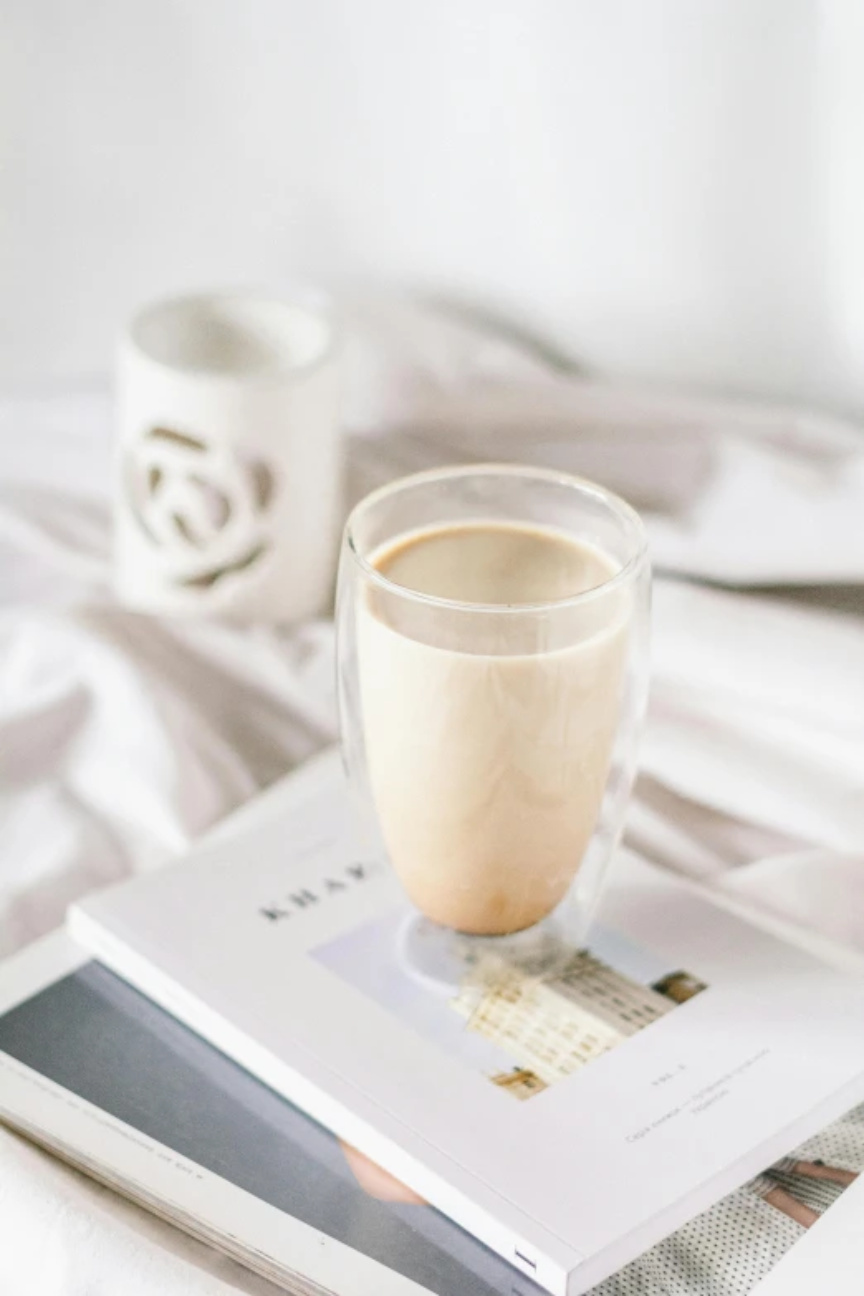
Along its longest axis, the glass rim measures 88 millimetres.
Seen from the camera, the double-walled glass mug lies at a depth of 667 millimetres.
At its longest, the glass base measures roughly 54 millimetres.
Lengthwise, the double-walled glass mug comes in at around 138 millimetres.
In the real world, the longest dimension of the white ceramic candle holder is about 116 millimetres.
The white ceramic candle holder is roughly 80 millimetres across.
